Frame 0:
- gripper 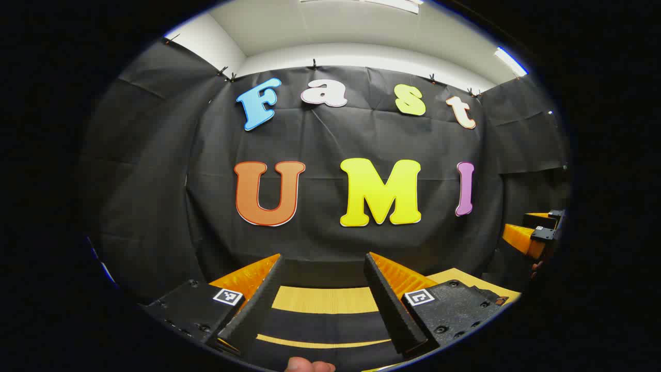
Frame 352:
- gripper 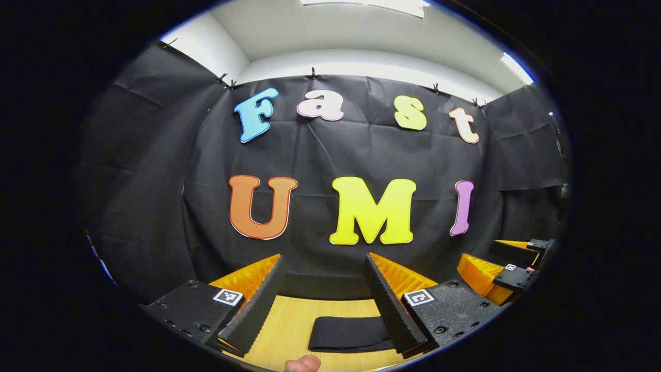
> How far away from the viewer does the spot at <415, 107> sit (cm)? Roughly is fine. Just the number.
71
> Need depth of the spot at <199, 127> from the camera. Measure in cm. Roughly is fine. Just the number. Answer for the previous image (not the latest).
63
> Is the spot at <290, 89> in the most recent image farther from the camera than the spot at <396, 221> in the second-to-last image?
yes
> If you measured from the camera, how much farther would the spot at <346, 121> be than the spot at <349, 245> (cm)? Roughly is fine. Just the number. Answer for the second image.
10
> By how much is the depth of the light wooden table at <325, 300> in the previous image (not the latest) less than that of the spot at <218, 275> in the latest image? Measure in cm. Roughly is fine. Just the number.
9
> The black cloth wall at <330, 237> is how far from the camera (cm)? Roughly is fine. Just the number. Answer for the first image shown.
64
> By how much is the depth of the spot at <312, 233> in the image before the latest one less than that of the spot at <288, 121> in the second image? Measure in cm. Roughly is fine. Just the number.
10
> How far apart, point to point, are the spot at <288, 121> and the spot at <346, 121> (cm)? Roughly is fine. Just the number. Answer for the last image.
29
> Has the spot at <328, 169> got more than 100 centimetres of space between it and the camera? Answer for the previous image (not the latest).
no
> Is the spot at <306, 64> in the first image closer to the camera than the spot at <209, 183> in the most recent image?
no
